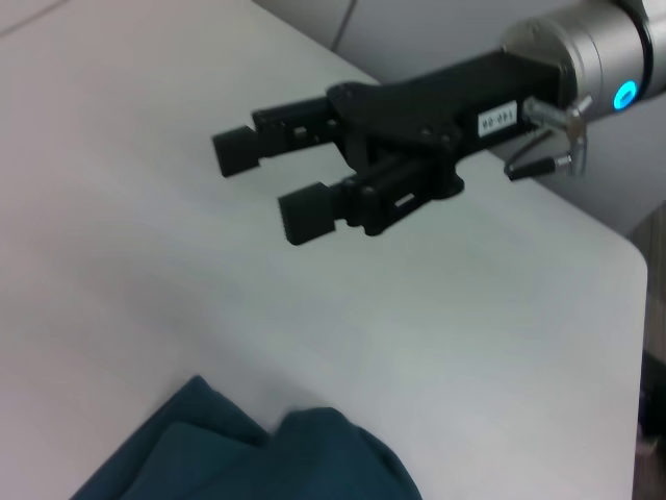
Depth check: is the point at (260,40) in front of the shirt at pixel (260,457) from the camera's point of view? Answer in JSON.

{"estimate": false}

